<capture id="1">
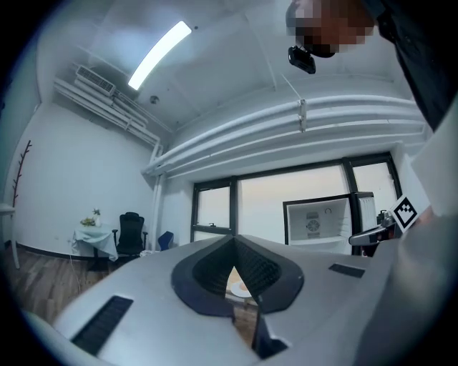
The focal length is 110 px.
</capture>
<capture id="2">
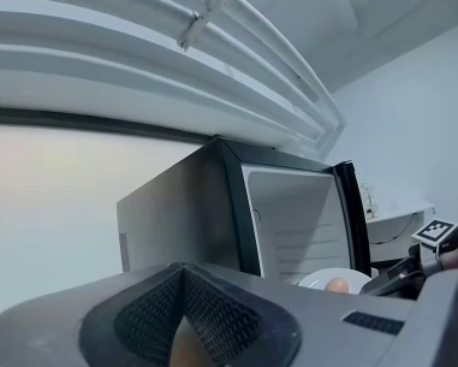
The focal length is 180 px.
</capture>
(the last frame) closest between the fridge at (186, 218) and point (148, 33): fridge at (186, 218)
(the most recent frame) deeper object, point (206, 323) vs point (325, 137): point (325, 137)
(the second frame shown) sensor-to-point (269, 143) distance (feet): 6.3
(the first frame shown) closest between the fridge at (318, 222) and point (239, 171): fridge at (318, 222)
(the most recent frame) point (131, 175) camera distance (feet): 3.0
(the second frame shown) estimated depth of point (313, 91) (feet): 5.1
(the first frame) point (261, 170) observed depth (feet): 5.2
